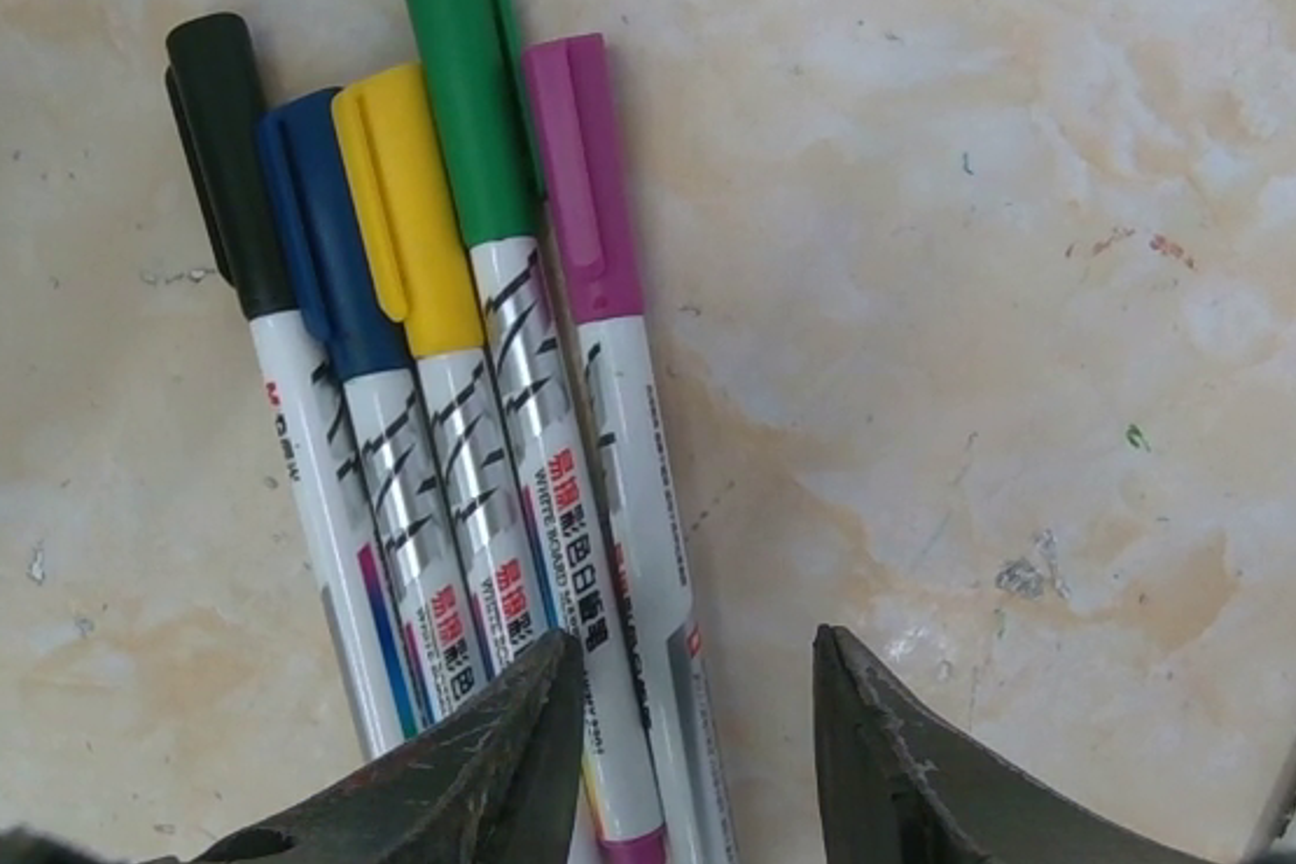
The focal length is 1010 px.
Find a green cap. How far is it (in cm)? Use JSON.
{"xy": [482, 43], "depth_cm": 14.2}
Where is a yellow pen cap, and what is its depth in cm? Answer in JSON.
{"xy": [386, 131], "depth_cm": 14.1}
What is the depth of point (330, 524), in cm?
15.0
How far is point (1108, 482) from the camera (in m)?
0.16
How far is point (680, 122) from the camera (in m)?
0.15
